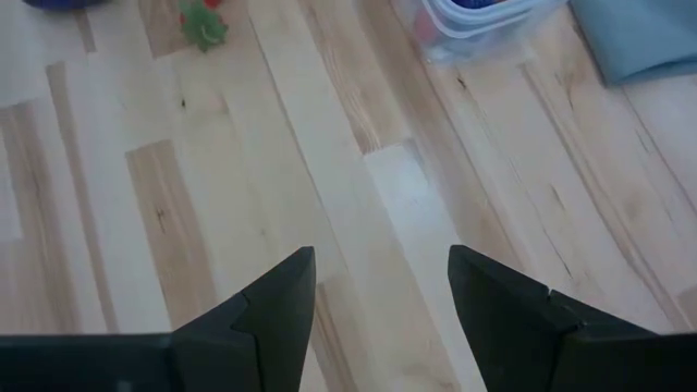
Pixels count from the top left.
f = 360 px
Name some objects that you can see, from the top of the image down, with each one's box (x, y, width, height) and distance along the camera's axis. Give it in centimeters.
1. blue-gray cloth: [572, 0, 125, 85], 29.1 cm
2. clear plastic container: [395, 0, 172, 62], 23.6 cm

